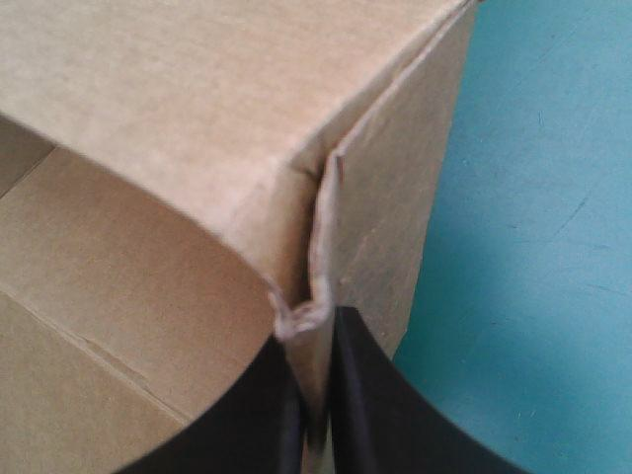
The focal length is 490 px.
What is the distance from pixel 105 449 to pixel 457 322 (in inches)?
7.50

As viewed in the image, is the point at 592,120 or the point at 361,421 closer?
the point at 361,421

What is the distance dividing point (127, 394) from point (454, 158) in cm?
22.1

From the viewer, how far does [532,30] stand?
30.2 cm

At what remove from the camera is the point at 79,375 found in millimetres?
237

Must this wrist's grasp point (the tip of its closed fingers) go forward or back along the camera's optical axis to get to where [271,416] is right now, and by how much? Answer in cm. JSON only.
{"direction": "back", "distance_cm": 4.9}

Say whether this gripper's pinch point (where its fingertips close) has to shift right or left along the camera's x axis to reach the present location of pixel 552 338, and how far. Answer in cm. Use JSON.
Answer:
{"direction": "right", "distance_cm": 12.2}

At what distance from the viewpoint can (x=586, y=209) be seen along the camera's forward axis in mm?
264

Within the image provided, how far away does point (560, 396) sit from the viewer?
248mm

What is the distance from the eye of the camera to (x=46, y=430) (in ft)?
0.779

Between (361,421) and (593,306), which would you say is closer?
(361,421)

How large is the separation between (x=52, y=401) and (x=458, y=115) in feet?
0.894

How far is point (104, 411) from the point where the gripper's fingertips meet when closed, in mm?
162

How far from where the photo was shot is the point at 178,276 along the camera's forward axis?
24.2cm

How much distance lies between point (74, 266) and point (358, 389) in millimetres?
213

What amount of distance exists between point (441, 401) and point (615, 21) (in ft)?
0.784

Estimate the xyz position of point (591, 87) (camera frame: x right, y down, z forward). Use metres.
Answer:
(0.157, -0.072, 0.280)

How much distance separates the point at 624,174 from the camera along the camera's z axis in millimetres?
262

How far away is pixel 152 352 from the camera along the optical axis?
236mm

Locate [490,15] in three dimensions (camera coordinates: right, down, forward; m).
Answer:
(0.112, -0.127, 0.315)

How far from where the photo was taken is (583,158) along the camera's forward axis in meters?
0.271

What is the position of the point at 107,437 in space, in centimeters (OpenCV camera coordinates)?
(-9.8, 10.5, 23.2)

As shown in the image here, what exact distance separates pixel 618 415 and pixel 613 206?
10.4cm

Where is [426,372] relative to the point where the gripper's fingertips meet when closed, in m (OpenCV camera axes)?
(0.061, 0.057, 0.152)
